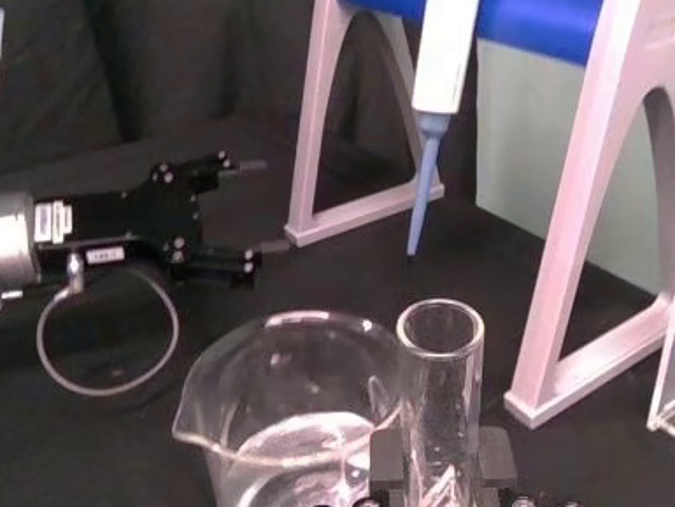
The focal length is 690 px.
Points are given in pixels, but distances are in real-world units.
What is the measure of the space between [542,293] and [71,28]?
0.612 metres

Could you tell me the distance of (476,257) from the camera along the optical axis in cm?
58.5

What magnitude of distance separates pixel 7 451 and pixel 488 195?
2.732ft

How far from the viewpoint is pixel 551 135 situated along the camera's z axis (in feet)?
3.064

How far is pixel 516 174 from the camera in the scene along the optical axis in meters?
1.028

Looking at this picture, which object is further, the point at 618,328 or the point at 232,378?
the point at 618,328

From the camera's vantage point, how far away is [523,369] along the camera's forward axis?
0.409m

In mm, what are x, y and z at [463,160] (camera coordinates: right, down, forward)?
(182, -134, 979)

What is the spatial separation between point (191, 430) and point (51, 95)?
0.620 m

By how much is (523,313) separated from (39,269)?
0.334m

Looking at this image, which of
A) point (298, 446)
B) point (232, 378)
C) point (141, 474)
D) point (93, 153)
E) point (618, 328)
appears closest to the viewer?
point (232, 378)

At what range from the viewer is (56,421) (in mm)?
452

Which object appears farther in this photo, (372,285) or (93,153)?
(93,153)

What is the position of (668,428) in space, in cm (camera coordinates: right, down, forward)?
(19.6, 10.4, 39.5)

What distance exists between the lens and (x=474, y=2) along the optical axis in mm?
393

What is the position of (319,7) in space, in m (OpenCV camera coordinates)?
(-0.013, -0.194, 0.543)

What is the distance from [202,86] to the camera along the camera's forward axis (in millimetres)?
881

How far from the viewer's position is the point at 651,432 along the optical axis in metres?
0.402

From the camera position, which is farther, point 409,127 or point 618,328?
point 409,127

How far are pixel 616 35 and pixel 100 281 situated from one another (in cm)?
43.9

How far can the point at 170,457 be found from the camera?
419 mm

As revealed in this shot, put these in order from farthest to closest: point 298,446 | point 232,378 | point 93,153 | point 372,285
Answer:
point 93,153 > point 372,285 > point 298,446 > point 232,378

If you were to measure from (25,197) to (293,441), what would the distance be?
218mm
